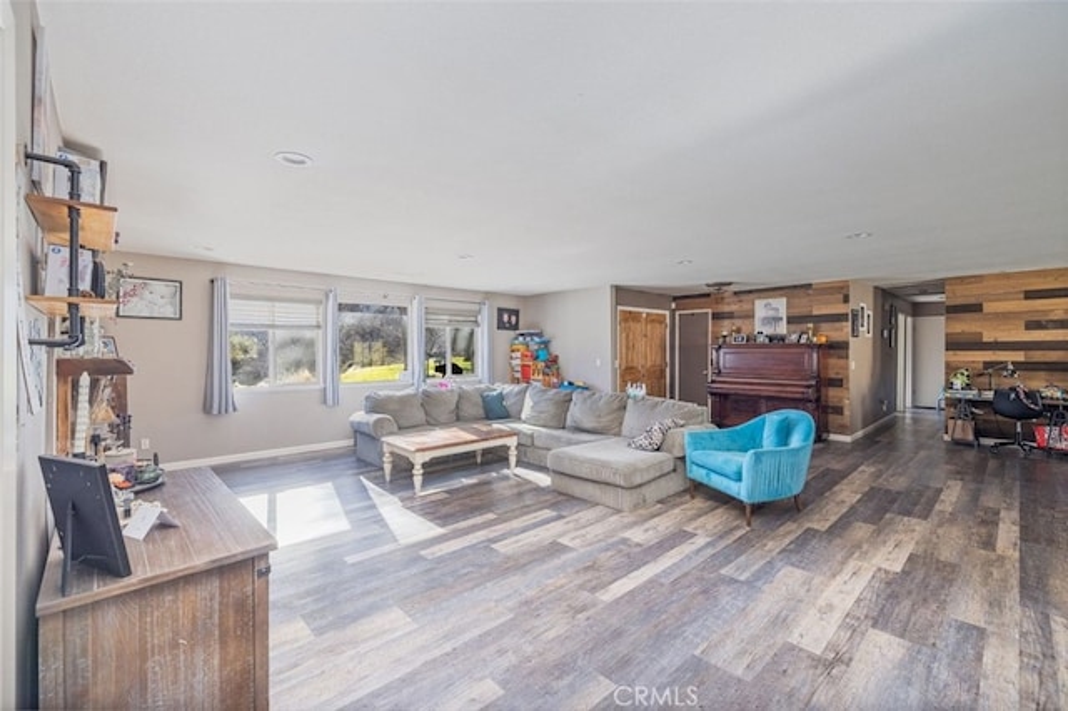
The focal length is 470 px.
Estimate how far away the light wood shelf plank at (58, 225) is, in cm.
147.9
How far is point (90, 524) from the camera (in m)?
1.305
